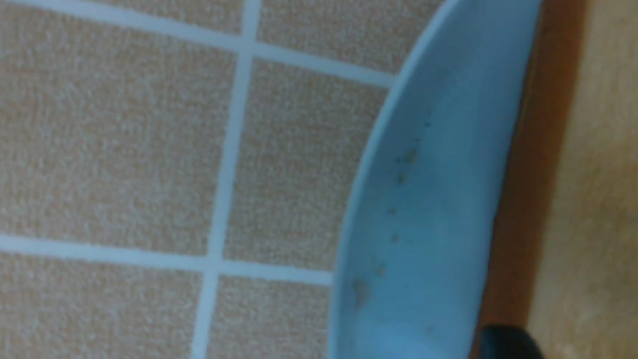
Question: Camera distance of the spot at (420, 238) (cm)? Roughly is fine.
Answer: 12 cm, roughly.

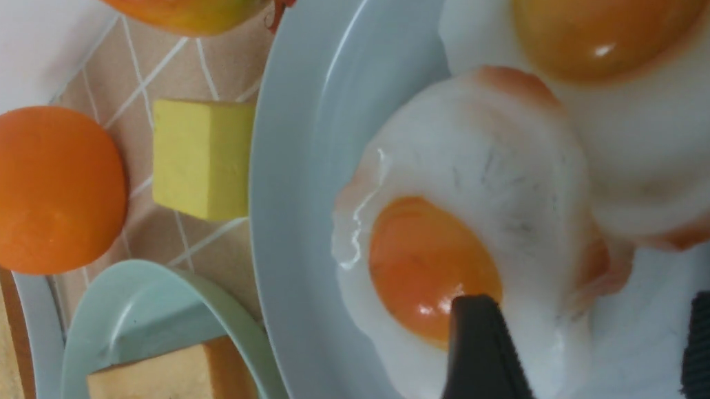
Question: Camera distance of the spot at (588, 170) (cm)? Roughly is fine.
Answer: 12 cm, roughly.

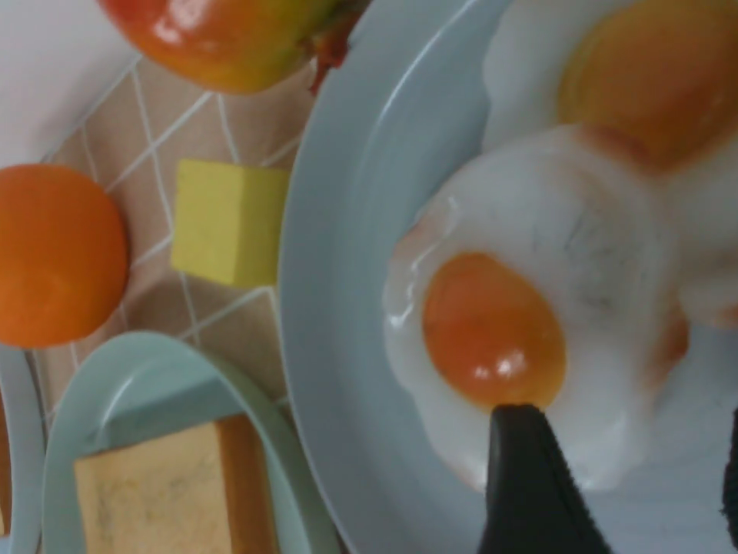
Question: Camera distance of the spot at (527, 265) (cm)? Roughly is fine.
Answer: 14 cm, roughly.

